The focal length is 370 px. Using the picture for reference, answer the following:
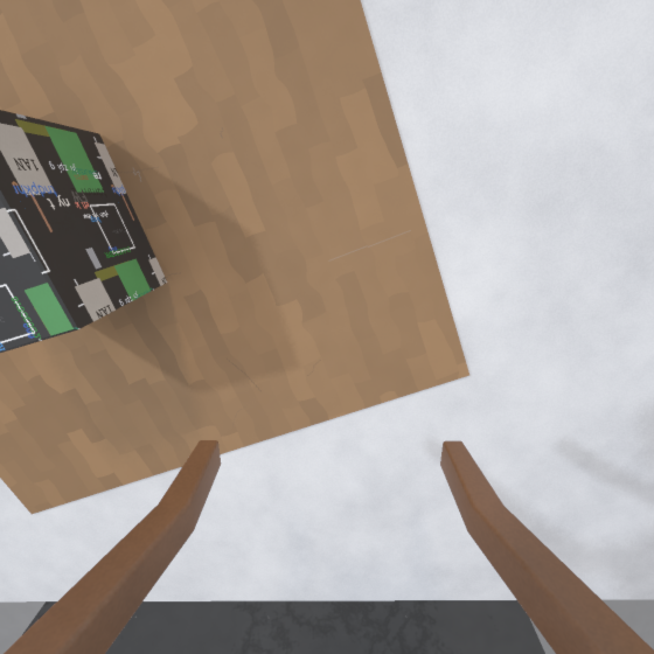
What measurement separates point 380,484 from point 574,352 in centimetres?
13.0

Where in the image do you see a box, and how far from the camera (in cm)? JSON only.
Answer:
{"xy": [64, 232], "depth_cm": 12.5}

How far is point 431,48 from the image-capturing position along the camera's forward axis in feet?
0.486

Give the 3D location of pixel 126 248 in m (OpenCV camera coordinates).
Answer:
(-0.085, -0.033, 0.157)

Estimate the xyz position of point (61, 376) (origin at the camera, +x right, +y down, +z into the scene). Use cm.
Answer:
(-14.6, 2.7, 20.3)

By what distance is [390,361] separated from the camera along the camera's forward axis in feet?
0.636

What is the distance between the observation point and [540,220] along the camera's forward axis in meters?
0.169

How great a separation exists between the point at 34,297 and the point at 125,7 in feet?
0.394

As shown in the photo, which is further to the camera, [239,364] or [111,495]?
[111,495]

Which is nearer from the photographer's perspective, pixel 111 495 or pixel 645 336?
pixel 645 336

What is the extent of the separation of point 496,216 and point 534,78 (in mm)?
54

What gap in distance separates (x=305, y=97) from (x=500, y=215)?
10.0cm

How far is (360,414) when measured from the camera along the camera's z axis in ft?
0.681

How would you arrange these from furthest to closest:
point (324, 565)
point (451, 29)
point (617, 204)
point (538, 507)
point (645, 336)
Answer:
point (324, 565) > point (538, 507) > point (645, 336) > point (617, 204) > point (451, 29)

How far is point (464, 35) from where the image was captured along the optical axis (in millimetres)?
146

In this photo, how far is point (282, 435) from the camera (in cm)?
21.2

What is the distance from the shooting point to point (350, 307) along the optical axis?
0.184 m

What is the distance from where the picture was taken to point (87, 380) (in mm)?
203
